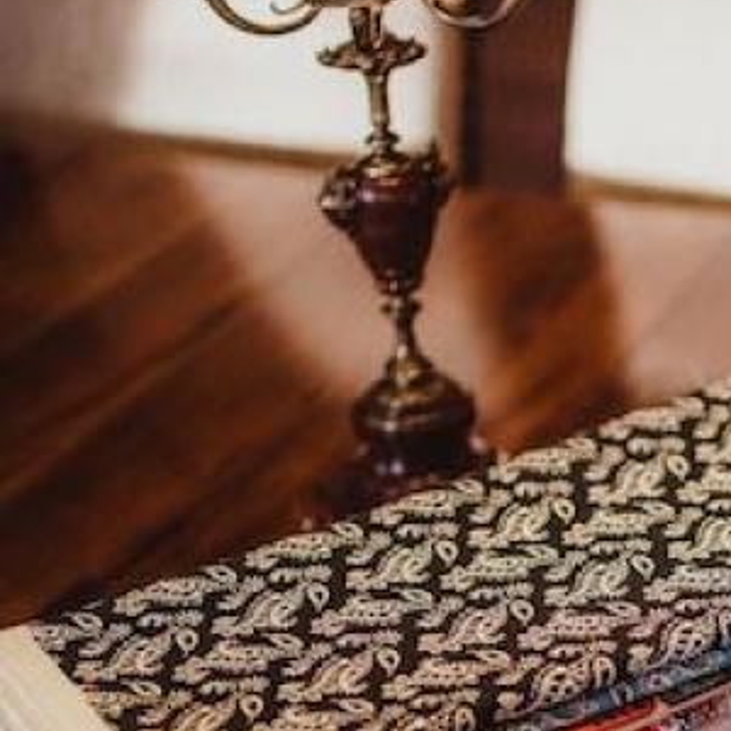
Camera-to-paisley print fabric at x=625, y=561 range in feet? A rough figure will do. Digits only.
4

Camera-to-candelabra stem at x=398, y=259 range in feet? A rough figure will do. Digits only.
5

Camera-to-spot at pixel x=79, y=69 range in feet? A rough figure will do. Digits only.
7

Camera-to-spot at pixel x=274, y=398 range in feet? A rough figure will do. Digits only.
5

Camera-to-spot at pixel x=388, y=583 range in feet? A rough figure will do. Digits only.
4

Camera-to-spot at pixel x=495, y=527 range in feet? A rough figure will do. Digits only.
4

